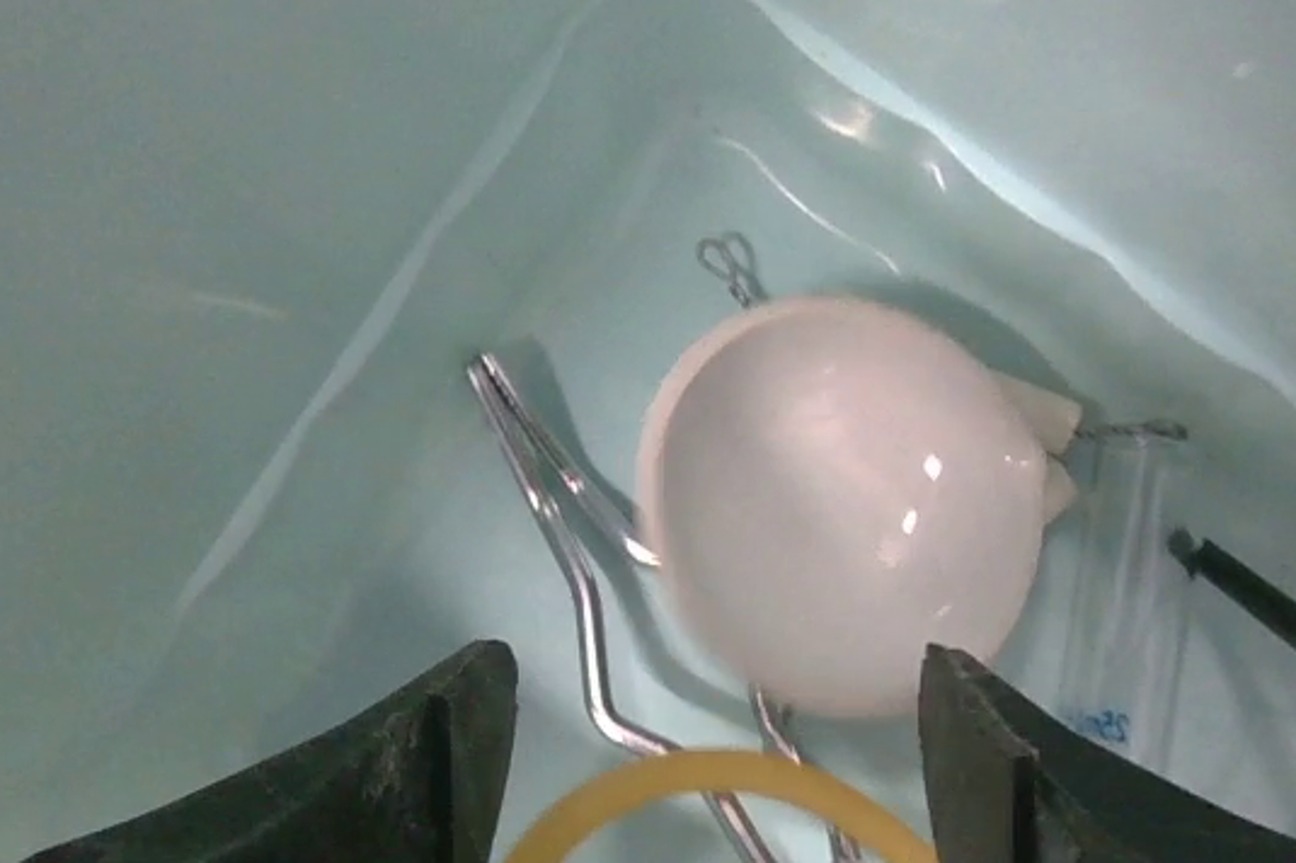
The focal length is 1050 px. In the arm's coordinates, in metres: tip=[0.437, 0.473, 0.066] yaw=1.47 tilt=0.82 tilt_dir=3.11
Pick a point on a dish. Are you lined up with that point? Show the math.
Dish: at (844, 503)
Where the gripper would land if lowered vertically: (724, 654)
Gap right in the picture ≈ 0.018 m
Gap up in the picture ≈ 0.023 m
Picture right, in the arm's axes = (cos(yaw), sin(yaw)) = (cos(1.47), sin(1.47)) = (0.101, 0.995)
Picture up, in the arm's axes = (-sin(yaw), cos(yaw)) = (-0.995, 0.101)
Move = gap right × picture right + gap up × picture up = 0.018 × (0.101, 0.995) + 0.023 × (-0.995, 0.101) = (-0.021, 0.020) m
Target = tip + move = (0.437, 0.473) + (-0.021, 0.020) = (0.416, 0.493) m
Distance to move = √((-0.021)² + 0.020²) = 0.029 m
Lined up (within 0.02 m)? 0.029 ≥ 0.02, so no
